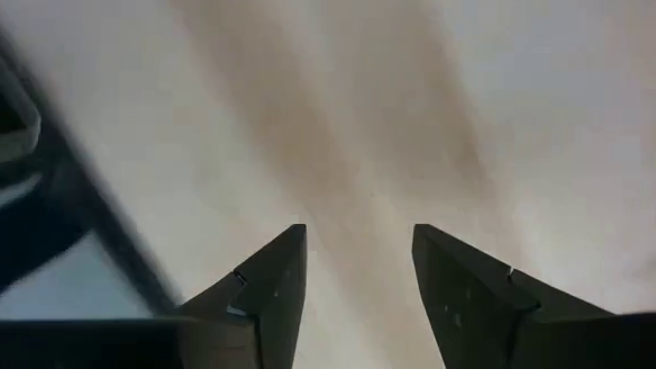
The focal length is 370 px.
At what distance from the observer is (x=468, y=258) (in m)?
0.079

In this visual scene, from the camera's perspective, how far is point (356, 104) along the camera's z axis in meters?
0.122

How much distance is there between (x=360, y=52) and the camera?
114mm

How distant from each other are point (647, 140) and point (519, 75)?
0.149 ft

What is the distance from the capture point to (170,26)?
4.85 inches

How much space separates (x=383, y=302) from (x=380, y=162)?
0.058 meters

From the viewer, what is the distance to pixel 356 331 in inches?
6.02

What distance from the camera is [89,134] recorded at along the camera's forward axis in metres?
0.142

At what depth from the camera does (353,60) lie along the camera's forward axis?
0.115 meters

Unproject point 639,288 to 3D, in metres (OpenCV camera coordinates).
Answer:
(0.111, 0.037, 0.127)

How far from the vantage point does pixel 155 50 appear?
4.99 inches

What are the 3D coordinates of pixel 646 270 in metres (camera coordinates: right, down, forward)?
(0.111, 0.030, 0.124)

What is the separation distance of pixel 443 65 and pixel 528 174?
0.153 feet

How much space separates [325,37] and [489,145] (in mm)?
63

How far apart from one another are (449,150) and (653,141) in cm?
6.1

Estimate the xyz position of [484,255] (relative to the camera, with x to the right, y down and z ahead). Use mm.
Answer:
(35, 16, 81)

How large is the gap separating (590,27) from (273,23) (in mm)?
93

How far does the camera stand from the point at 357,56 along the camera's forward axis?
0.376 feet
